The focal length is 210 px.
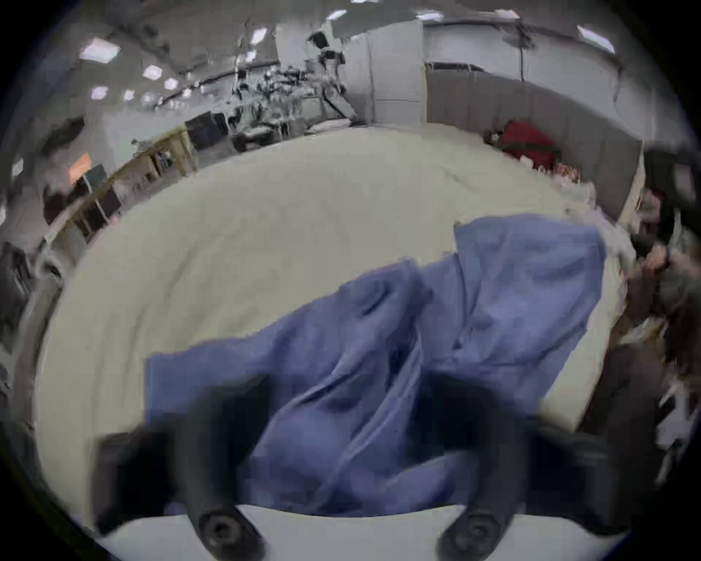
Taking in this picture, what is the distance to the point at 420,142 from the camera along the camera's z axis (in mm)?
493

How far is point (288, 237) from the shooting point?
228 mm

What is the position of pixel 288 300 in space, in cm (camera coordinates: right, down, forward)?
(-5.3, 1.6, 17.1)

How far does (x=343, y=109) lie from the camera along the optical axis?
6.192 ft

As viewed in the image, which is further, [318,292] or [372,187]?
[372,187]

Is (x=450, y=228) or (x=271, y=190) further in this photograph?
(x=271, y=190)

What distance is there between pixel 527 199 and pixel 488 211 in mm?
142

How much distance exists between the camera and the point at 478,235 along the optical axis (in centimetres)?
21.2

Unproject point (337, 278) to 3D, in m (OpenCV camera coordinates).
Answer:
(-0.012, -0.002, 0.182)

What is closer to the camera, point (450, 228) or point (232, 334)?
point (232, 334)

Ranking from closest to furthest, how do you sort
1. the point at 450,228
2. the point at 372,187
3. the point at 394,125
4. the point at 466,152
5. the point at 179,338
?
1. the point at 179,338
2. the point at 450,228
3. the point at 372,187
4. the point at 466,152
5. the point at 394,125

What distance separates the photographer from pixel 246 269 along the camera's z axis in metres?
0.198

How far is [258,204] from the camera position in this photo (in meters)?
0.298

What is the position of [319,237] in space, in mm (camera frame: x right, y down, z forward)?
(-34, -48, 221)

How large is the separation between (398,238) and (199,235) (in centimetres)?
29.0

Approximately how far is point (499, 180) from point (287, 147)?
2.069 ft

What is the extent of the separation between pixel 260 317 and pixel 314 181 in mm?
265

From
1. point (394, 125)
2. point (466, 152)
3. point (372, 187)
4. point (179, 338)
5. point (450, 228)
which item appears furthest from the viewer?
point (394, 125)

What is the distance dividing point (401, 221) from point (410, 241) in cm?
3.7

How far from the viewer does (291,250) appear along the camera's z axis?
0.210 m

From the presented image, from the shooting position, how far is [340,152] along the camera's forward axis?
454mm

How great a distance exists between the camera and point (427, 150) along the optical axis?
0.437m

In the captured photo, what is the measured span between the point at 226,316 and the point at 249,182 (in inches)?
13.80
